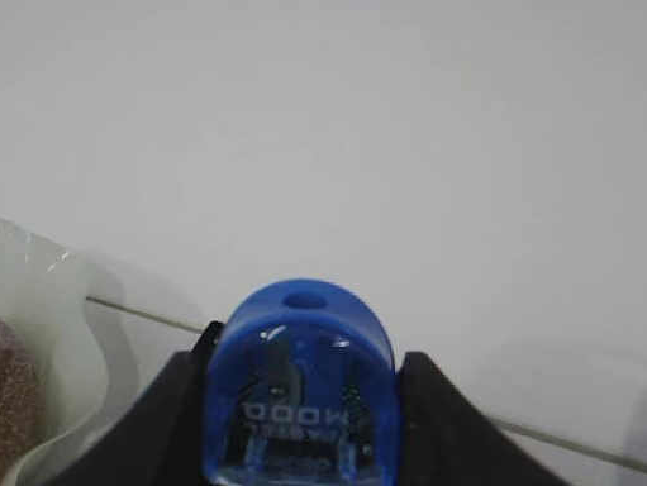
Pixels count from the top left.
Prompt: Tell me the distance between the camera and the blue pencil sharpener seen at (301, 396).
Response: ~10.4 centimeters.

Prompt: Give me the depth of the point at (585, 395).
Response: ~30.1 centimeters.

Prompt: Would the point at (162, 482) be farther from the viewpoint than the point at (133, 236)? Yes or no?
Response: No.

